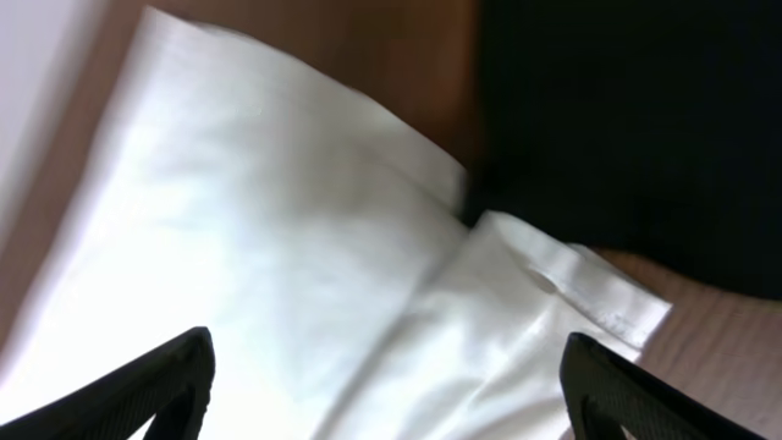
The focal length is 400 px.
Question: If you want to line up with the white cloth at <262, 227>, is it a left or a right move?
Answer: left

Question: Find the distance between the white cloth at <262, 227> and the camera.
Answer: 21.6 cm

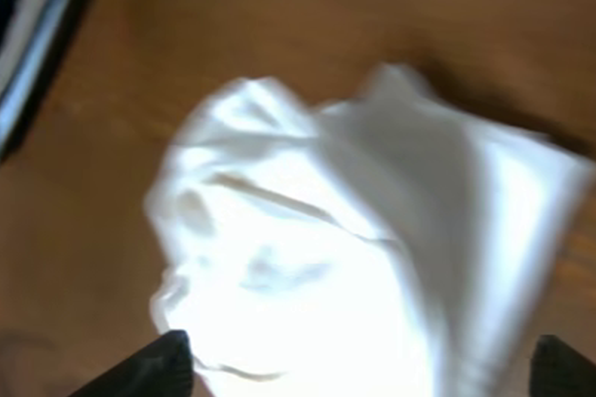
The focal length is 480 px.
Question: Find the distance between the white cloth at <361, 218> and the camera.
Answer: 21.2 cm

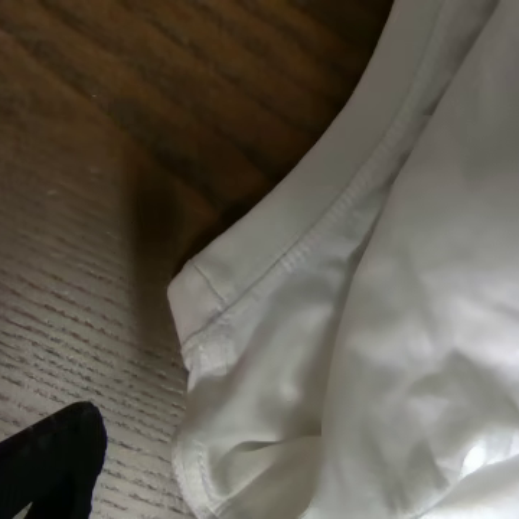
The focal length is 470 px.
Question: Find the distance between the white cloth at <505, 254> and the camera.
Answer: 16.2 cm

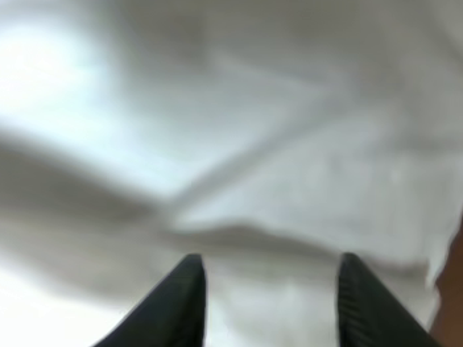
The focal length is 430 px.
Question: Find the distance between the white cloth at <172, 74> and the camera.
Answer: 14.7 cm

